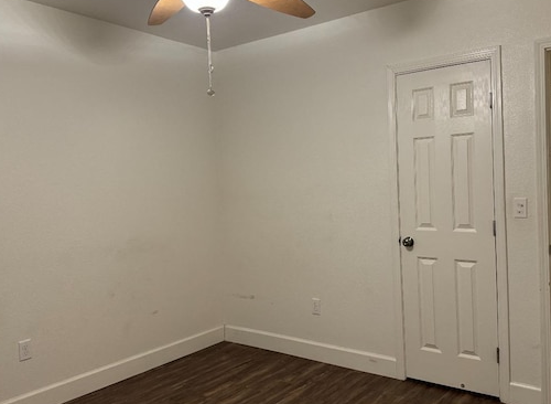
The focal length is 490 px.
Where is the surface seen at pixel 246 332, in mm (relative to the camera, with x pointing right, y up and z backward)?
(-245, -1111, -4259)

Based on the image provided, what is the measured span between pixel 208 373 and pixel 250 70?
2402mm

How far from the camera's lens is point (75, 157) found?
3.37 meters

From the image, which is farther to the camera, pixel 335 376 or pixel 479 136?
pixel 335 376

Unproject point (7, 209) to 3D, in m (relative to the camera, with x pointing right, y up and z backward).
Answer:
(-1.60, -0.04, -3.05)

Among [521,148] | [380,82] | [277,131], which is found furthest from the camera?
[277,131]

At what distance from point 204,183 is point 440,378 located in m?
2.37

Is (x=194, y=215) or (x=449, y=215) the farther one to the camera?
(x=194, y=215)

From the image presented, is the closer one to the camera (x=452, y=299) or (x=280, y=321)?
(x=452, y=299)

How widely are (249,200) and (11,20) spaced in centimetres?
209

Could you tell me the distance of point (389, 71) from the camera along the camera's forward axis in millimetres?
3279

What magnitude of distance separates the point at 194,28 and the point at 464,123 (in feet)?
6.79

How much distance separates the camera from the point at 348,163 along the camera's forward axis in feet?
11.7

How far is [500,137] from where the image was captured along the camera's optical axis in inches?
111

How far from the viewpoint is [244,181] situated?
13.8 ft

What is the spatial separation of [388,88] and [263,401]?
2192mm

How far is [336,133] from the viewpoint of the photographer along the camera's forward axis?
3609mm

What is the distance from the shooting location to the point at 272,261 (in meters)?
4.07

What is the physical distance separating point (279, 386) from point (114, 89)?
2375 mm

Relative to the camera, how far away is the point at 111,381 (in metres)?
3.55

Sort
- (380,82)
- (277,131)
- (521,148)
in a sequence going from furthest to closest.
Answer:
(277,131), (380,82), (521,148)

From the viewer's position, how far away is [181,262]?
4068mm

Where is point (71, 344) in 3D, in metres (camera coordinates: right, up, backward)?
(-1.33, -0.93, -3.34)
